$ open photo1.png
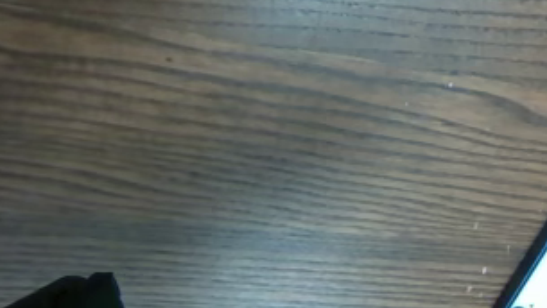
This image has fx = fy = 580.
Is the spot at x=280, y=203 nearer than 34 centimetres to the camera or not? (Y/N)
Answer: Y
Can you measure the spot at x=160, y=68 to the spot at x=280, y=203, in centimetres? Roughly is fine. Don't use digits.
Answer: seven centimetres
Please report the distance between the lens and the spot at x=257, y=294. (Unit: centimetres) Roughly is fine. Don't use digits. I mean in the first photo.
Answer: twenty-five centimetres
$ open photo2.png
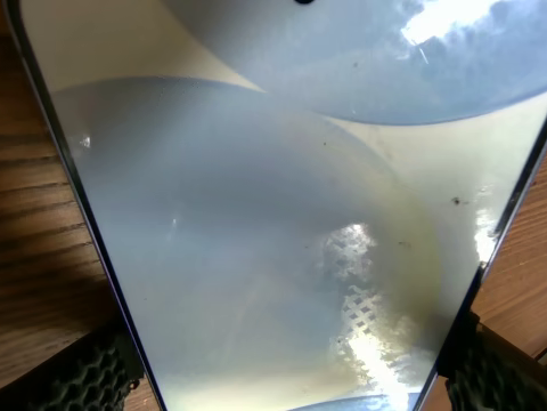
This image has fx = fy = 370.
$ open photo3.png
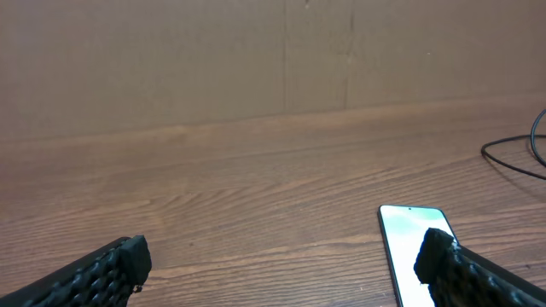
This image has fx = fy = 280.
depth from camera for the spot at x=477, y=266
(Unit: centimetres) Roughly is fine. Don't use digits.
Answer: seven centimetres
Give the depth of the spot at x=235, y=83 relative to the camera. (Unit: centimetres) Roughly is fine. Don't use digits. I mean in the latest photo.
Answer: fifty-eight centimetres
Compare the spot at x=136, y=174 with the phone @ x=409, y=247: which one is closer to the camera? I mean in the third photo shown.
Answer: the phone @ x=409, y=247
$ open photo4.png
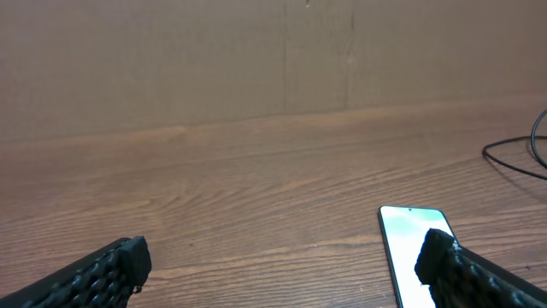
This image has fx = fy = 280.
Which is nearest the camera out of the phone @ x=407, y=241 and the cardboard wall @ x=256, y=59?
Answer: the phone
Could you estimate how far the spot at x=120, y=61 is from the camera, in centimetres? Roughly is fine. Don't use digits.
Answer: fifty-two centimetres
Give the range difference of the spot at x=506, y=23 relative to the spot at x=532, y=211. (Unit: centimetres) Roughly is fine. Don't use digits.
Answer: twenty-nine centimetres
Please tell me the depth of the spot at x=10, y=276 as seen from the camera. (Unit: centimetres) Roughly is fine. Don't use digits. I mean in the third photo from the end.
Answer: seven centimetres
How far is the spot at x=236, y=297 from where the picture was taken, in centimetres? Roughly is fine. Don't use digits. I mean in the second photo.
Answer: nine centimetres
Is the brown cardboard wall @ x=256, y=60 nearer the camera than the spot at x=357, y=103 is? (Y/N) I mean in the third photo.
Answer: Y
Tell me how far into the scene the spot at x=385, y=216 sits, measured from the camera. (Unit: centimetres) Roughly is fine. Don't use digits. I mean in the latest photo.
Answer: thirty-three centimetres
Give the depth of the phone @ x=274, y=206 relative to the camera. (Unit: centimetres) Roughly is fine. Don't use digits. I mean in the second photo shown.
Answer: eight centimetres
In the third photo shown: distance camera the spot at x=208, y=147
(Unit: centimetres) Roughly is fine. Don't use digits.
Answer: fifty-one centimetres
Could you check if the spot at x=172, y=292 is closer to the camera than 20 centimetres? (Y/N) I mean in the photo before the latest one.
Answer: N
